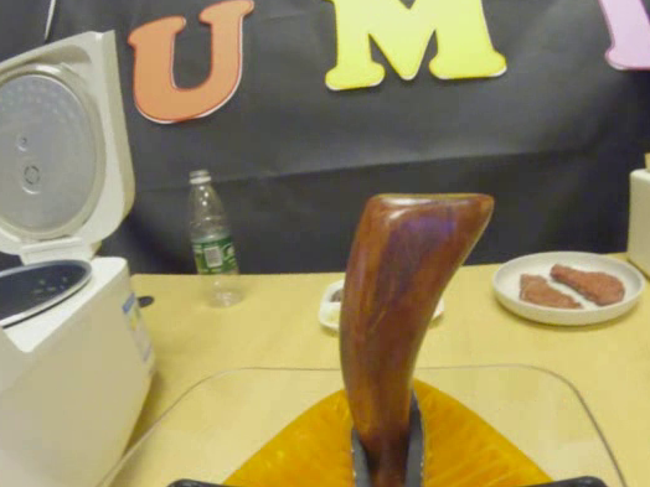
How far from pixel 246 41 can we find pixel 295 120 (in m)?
0.234

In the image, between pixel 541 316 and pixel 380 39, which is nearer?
pixel 541 316

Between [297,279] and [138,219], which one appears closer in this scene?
[297,279]

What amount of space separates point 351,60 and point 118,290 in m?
0.635

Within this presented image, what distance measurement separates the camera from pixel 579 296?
17.06 inches

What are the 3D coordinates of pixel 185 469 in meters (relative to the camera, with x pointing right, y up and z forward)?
(-0.115, -0.197, 0.247)

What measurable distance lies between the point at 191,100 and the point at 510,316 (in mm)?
749

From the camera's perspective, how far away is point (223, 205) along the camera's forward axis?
790mm

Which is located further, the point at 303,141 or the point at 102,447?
the point at 303,141

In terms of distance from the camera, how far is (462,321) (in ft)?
1.480

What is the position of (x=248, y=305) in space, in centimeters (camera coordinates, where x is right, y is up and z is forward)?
(-11.9, -10.8, 59.6)

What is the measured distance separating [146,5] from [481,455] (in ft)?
3.487

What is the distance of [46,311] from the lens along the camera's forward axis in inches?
8.25

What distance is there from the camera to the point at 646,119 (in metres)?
0.552

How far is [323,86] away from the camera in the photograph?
2.336 ft

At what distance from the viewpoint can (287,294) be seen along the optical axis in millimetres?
625

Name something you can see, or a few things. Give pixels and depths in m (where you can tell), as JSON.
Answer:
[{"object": "clear tray", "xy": [181, 434]}, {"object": "wooden spoon", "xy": [398, 309]}, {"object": "orange mat", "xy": [454, 444], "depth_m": 0.088}, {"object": "cooker", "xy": [6, 395]}, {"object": "small dish", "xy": [334, 306]}, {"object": "water bottle", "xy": [209, 242]}]

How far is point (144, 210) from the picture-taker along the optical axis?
2.702 feet
